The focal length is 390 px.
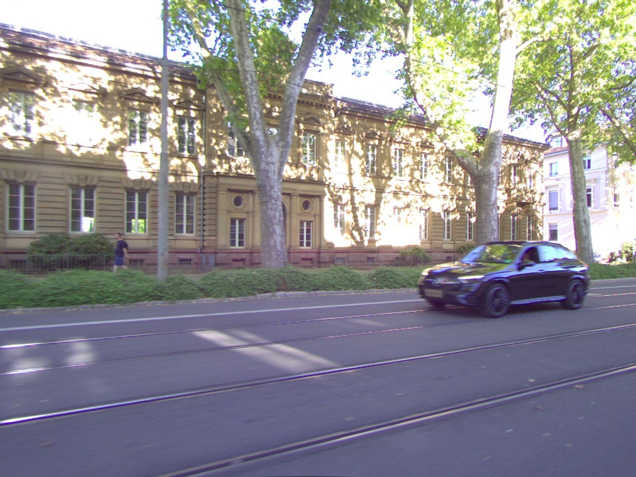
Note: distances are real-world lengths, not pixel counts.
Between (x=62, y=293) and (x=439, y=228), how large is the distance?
2670 cm

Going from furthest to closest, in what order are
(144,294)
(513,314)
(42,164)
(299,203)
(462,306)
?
(299,203)
(42,164)
(144,294)
(462,306)
(513,314)

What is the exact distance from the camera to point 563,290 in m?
9.82

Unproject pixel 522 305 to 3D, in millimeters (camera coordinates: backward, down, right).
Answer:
(-9487, 1537, 4900)

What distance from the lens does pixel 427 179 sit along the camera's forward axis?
30373 mm

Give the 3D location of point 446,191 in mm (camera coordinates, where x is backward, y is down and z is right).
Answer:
(-30981, -3543, 10066)

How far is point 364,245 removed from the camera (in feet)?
89.6

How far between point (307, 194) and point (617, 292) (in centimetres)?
1655

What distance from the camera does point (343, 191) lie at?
2648cm

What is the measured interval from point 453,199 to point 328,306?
2560 cm

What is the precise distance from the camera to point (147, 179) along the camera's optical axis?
67.5ft

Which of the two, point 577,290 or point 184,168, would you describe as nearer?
point 577,290

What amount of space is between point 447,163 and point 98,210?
25420 mm

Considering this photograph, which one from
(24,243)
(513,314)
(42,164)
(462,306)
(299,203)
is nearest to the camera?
(513,314)

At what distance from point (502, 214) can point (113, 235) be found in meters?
29.8

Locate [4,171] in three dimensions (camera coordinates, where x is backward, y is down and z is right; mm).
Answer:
(-17751, -2988, -14431)

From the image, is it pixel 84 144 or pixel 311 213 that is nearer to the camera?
pixel 84 144

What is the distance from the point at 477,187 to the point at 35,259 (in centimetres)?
1944

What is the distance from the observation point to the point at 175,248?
21.4 m

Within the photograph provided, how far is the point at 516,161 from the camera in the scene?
3479 cm

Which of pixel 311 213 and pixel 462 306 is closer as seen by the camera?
pixel 462 306

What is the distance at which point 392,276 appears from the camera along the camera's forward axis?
46.1 ft

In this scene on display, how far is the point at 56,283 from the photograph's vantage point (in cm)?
933
